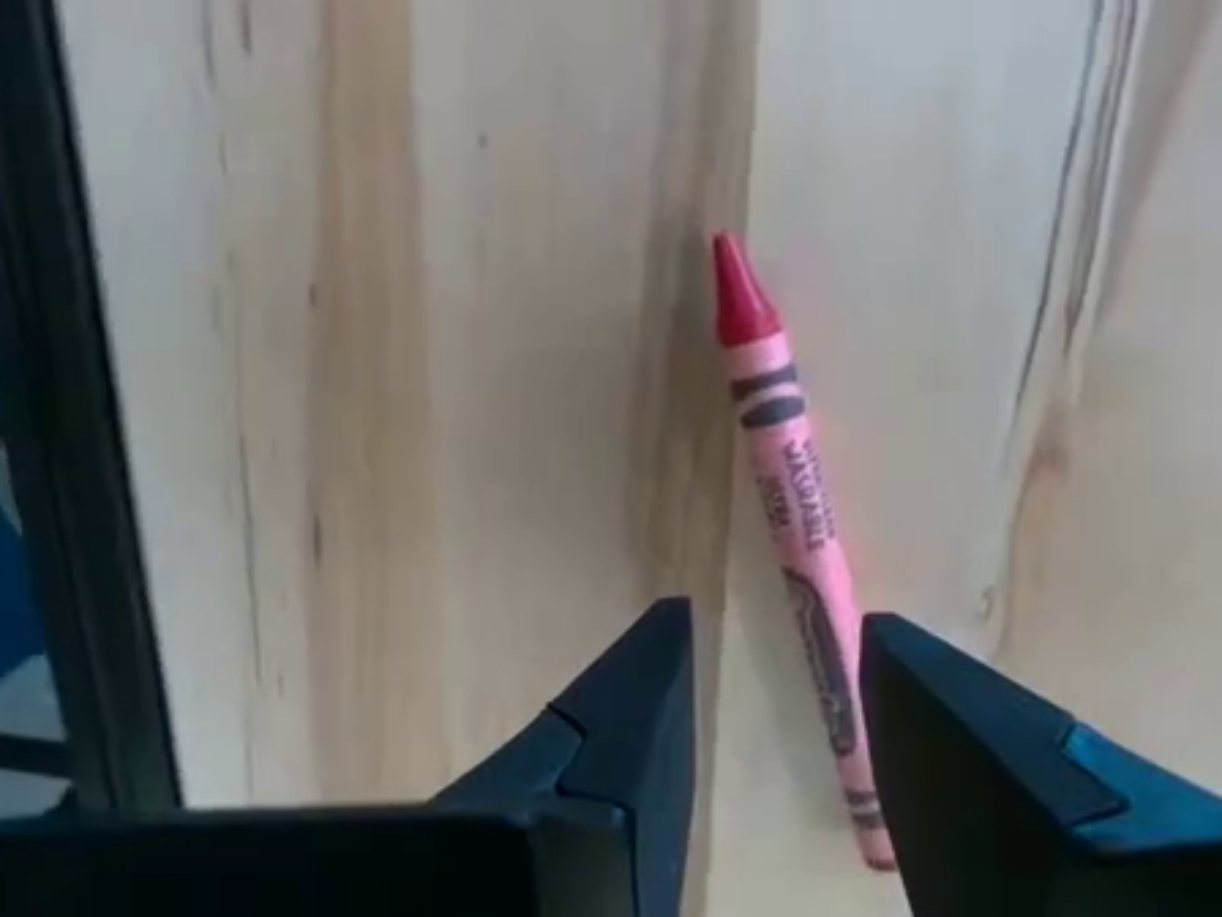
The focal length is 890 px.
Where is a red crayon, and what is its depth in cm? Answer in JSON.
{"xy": [795, 533], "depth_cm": 11.9}
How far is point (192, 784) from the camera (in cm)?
15.6
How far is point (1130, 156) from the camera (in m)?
0.103
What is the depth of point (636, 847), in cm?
6.0
